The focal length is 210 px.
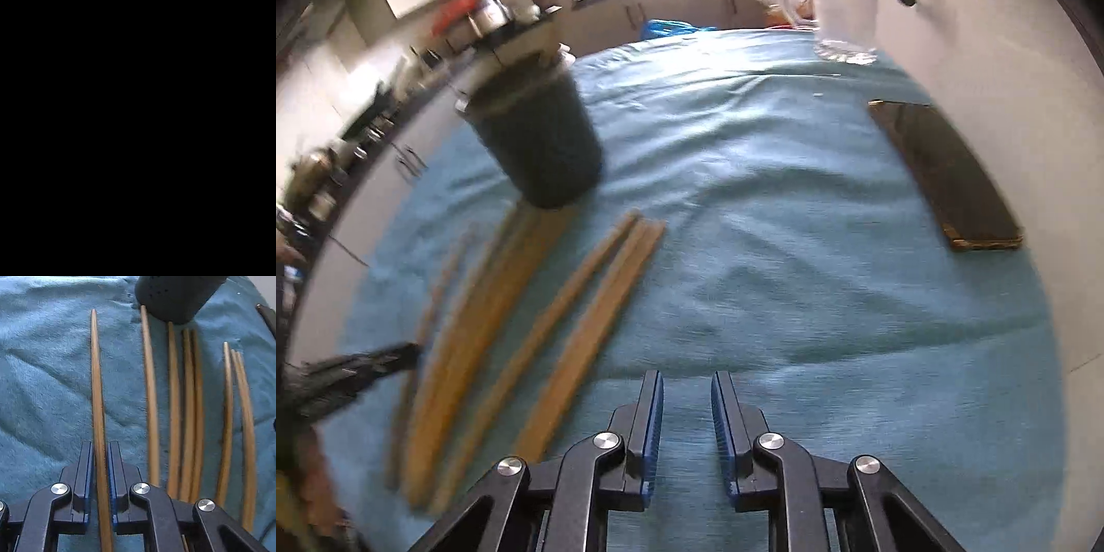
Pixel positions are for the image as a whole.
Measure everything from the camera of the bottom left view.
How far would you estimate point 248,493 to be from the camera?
0.170m

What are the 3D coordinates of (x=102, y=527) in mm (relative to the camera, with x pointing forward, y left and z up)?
(115, 19, -72)

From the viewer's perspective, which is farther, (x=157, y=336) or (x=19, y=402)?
(x=157, y=336)

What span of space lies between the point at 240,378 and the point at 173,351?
0.307 feet

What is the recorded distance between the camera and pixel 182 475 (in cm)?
14.9

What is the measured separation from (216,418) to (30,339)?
0.174 meters

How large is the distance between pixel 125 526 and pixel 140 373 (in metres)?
0.123

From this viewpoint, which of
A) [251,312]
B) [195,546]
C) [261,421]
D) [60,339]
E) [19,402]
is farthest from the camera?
[251,312]

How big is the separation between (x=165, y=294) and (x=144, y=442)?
136mm

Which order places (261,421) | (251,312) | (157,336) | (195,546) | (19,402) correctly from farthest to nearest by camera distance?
(251,312) → (261,421) → (157,336) → (19,402) → (195,546)

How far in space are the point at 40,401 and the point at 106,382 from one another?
51 millimetres

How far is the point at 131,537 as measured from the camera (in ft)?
0.400

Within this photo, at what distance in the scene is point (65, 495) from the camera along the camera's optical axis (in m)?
0.072

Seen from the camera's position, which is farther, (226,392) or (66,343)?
(226,392)

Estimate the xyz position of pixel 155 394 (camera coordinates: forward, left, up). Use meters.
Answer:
(0.163, -0.014, 0.015)

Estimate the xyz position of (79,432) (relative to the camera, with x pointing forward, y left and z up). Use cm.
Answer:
(13.2, 3.8, -1.3)

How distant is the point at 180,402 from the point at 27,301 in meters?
0.164

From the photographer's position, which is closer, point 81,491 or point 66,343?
point 81,491

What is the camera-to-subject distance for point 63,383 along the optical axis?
0.138 m

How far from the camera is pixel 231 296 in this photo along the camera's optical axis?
1.007 feet

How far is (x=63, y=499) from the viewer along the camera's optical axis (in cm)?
7.2

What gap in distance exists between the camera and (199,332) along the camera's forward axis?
0.727ft

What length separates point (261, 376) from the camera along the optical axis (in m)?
0.247
